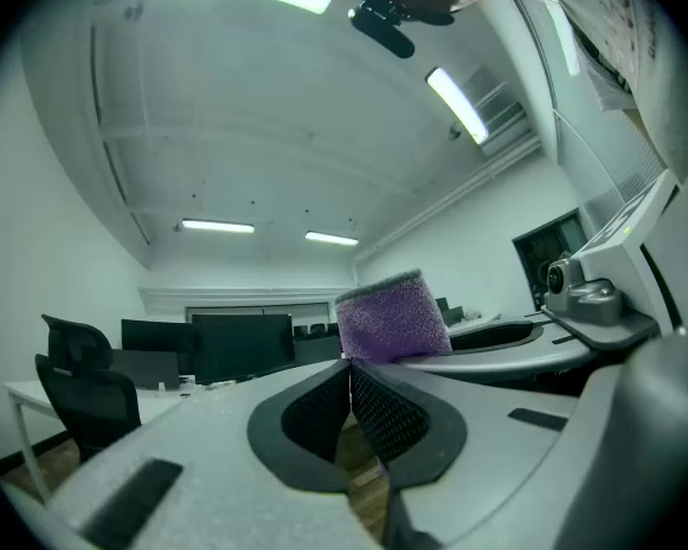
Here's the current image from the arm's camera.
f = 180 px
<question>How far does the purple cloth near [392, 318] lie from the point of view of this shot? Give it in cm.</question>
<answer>About 10 centimeters.</answer>
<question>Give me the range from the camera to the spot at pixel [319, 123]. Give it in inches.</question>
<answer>About 77 inches.</answer>
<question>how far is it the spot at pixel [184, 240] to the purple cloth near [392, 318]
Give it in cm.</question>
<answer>About 492 centimeters.</answer>
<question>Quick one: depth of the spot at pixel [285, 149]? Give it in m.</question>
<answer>About 2.20 meters.</answer>
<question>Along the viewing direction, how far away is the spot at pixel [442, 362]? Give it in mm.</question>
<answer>About 81 millimeters.</answer>
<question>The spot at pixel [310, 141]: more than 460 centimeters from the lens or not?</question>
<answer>No.</answer>
